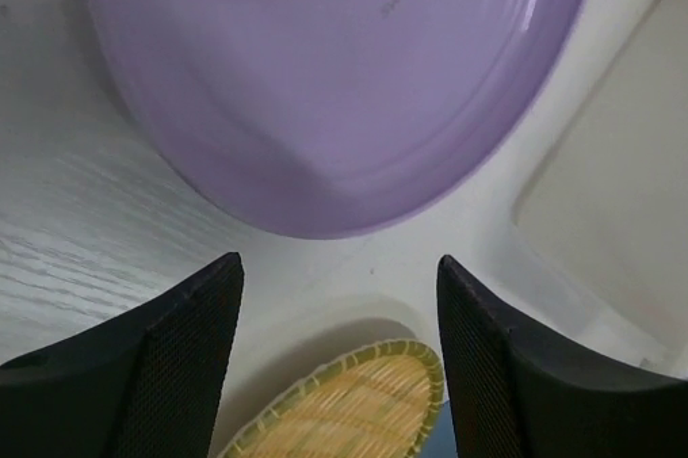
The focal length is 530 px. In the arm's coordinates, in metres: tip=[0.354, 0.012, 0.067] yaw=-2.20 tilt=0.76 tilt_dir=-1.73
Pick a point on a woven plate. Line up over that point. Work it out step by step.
Woven plate: pixel (325, 454)
Where the gripper would land: (260, 203)
Offset right in the picture ≈ 0.029 m
Offset up in the picture ≈ -0.186 m
Picture right, in the arm's axes = (cos(yaw), sin(yaw)) = (cos(-2.20), sin(-2.20)) = (-0.589, -0.808)
Picture up, in the arm's axes = (-sin(yaw), cos(yaw)) = (0.808, -0.589)
Move = offset right * picture right + offset up * picture up = 0.029 * (-0.589, -0.808) + (-0.186) * (0.808, -0.589) = (-0.167, 0.086) m
Target = tip + move = (0.354, 0.012) + (-0.167, 0.086) = (0.187, 0.098) m
Distance to move = sqrt((-0.167)^2 + 0.086^2) = 0.188 m
Lined up before moving (within 0.02 m)? 0.188 >= 0.02, so no
